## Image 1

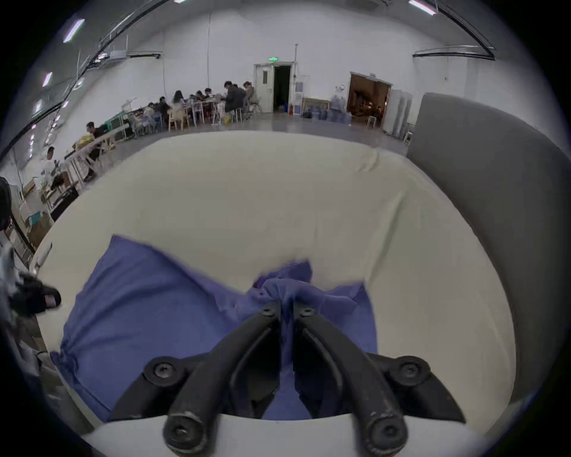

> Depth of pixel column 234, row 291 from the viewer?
around 231 mm
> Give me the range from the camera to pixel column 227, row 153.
around 648 mm
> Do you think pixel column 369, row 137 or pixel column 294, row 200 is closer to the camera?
pixel column 294, row 200
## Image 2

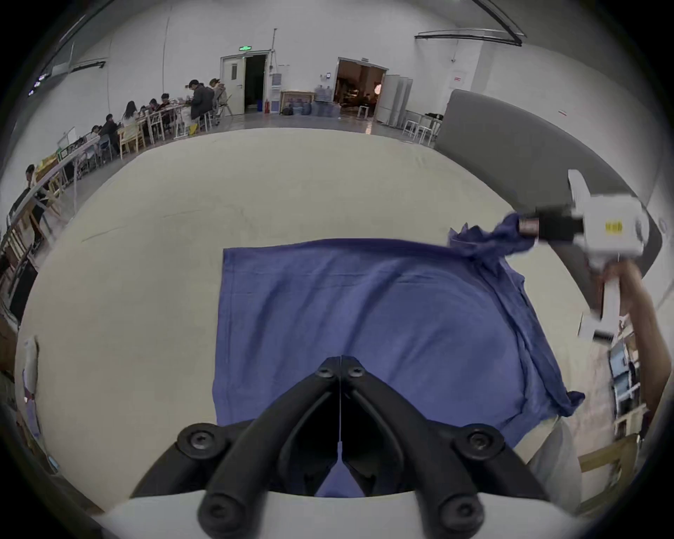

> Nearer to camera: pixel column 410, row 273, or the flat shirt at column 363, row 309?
the flat shirt at column 363, row 309
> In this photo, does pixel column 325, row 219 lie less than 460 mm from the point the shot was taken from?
yep
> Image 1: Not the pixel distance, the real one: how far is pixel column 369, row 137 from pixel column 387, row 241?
around 4920 mm
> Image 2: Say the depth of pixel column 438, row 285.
around 293 mm
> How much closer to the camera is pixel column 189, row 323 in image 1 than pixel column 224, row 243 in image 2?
95 mm
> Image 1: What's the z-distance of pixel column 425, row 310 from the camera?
around 201 mm
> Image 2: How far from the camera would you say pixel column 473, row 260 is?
around 340 mm
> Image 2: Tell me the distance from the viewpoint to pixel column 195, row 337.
around 186 mm
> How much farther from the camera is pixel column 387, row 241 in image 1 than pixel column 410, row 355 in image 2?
102 mm
